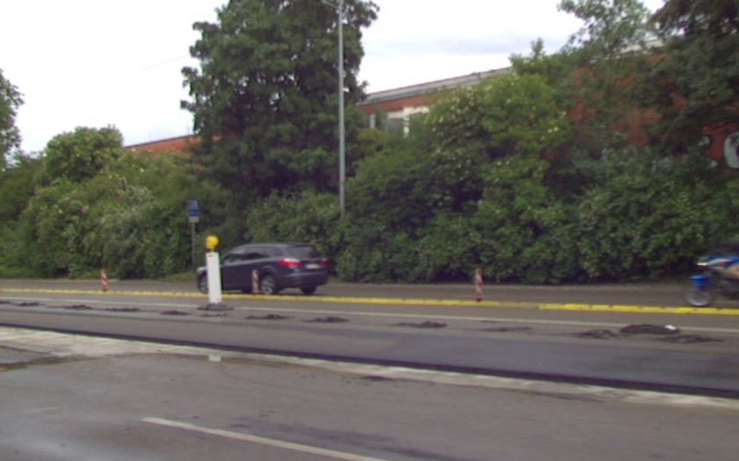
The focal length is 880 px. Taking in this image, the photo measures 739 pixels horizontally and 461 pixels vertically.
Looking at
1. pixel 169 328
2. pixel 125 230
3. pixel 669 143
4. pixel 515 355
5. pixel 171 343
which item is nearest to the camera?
pixel 515 355

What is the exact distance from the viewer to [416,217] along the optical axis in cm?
2973

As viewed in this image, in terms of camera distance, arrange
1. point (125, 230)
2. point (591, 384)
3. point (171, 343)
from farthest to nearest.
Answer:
point (125, 230) > point (171, 343) > point (591, 384)

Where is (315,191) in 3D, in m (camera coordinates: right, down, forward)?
(-2.06, -1.42, 33.22)

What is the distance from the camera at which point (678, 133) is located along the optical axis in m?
22.5

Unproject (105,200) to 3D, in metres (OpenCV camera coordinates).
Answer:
(-13.02, -1.43, 43.10)

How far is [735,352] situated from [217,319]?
32.2ft

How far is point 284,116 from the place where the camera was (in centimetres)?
3417

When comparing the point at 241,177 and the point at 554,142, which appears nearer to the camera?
the point at 554,142

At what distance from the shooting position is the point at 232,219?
36786 millimetres

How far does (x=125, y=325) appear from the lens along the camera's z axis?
52.9 ft

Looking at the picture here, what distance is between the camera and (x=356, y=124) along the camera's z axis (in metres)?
33.1

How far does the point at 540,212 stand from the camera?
24971 mm

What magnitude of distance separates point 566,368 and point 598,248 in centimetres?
1522

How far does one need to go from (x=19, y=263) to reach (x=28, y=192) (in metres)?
7.18

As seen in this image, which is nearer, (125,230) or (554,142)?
(554,142)

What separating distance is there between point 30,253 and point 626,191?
31512 mm

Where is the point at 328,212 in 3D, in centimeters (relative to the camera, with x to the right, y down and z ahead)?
(-143, -60, 3069)

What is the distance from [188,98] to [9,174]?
23270mm

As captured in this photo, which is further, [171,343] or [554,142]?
[554,142]

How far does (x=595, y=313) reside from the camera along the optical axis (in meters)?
16.3

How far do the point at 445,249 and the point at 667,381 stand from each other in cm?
1844

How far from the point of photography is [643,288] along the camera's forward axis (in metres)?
23.0
